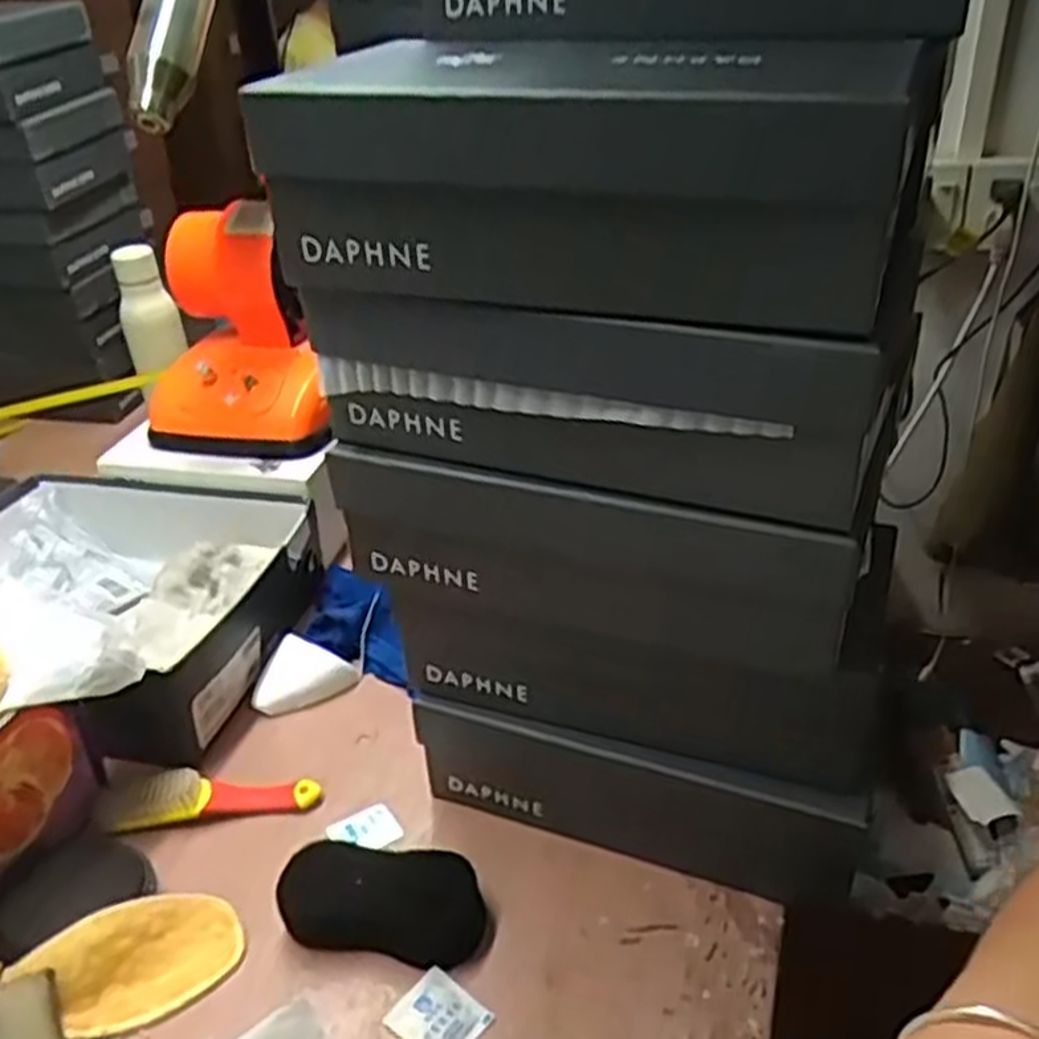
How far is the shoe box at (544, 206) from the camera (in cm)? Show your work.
Endpoints: (244, 117), (929, 117)
True size ≈ 35.1 cm
Apparent size = 929 - 244 = 685 px
Focal length ≈ 980 px
Distance from the camera = focal length · true size / apparent size = 980 · 35.1 / 685 = 50.2 cm
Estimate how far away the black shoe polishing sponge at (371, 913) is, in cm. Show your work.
Endpoints: (276, 896), (491, 916)
True size ≈ 13.9 cm
Apparent size = √((491 - 276)² + (916 - 896)²) = 216 px
Distance from the camera = focal length · true size / apparent size = 980 · 13.9 / 216 = 63.1 cm
